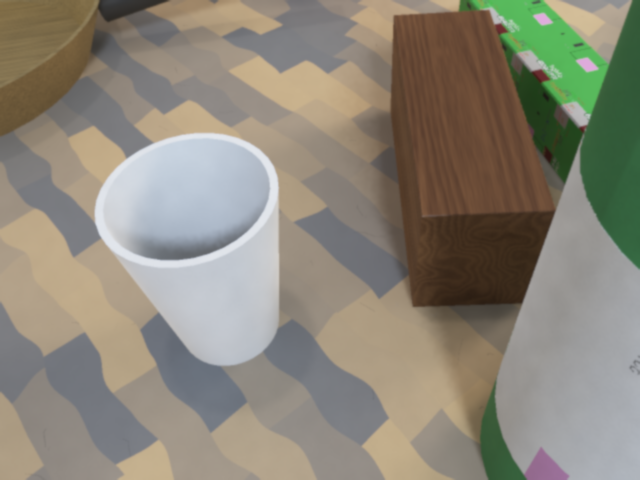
1. I need to know: is the block at (464, 163) over 50 cm from the camera?
No
2. I need to know: is pixel (408, 106) over 14 cm from the camera?
Yes
3. I need to know: is the cup at (195, 219) over 60 cm from the camera?
No
4. I need to know: is pixel (318, 135) over 70 cm from the camera?
No
5. I need to know: is pixel (183, 349) over 14 cm from the camera?
Yes
